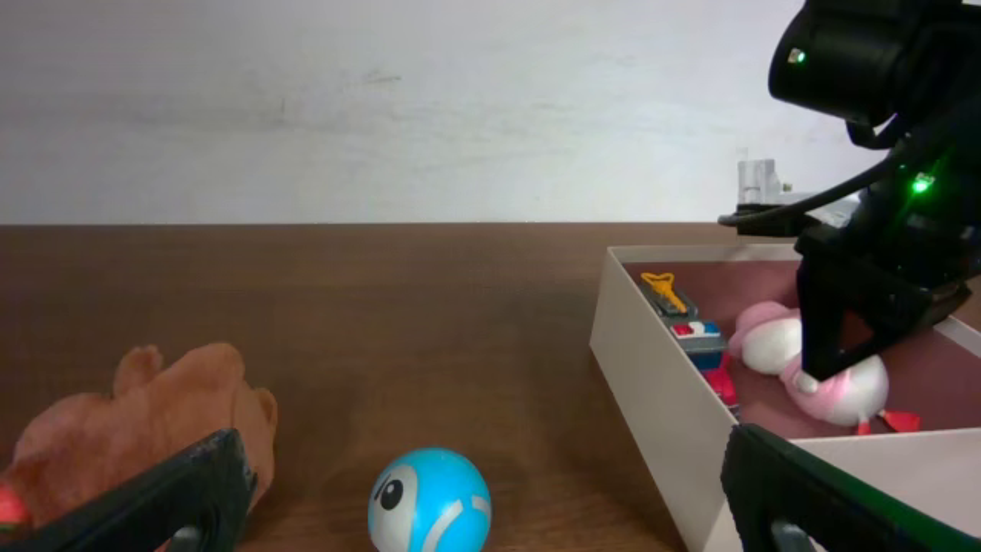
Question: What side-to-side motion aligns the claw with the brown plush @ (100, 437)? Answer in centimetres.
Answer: left 17.6

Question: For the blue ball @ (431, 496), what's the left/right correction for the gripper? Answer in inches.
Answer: left 1.0

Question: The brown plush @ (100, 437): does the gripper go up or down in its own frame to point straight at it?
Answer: down

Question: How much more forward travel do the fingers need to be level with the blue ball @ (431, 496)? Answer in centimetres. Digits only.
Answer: 8.4

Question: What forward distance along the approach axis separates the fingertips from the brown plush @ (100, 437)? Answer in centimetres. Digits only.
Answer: 9.6

